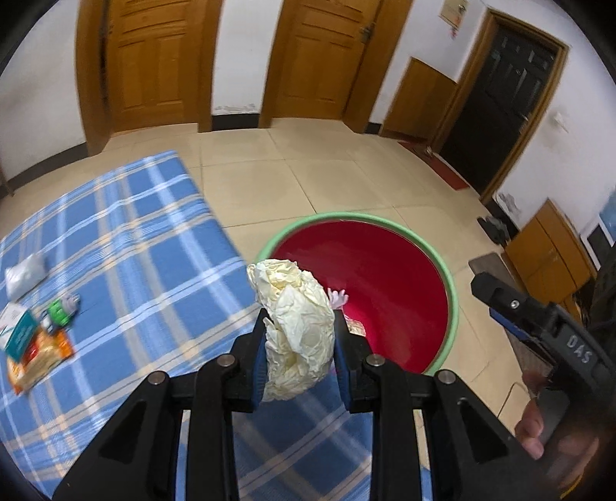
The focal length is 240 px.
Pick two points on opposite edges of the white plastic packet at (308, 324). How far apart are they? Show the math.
True size ≈ 2.9 cm
Endpoints: (266, 330), (333, 322)
Apparent size = √((333 − 266)² + (330 − 322)²) = 67 px
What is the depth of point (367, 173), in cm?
147.1
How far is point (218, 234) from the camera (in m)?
0.220
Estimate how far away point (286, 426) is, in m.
0.131
